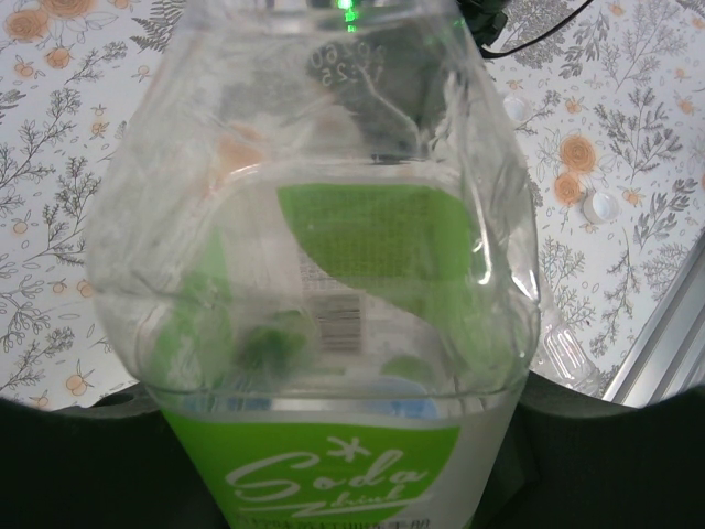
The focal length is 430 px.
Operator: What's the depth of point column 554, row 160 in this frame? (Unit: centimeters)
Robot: 41.9 cm
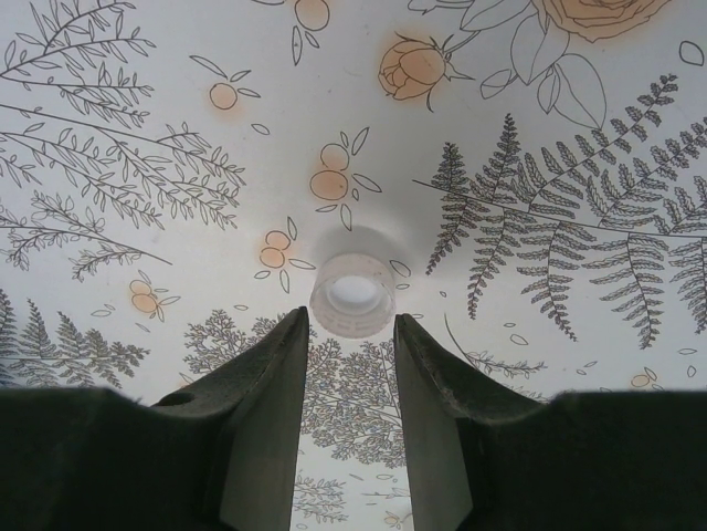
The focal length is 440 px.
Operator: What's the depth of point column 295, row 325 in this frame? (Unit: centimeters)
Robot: 12.5 cm
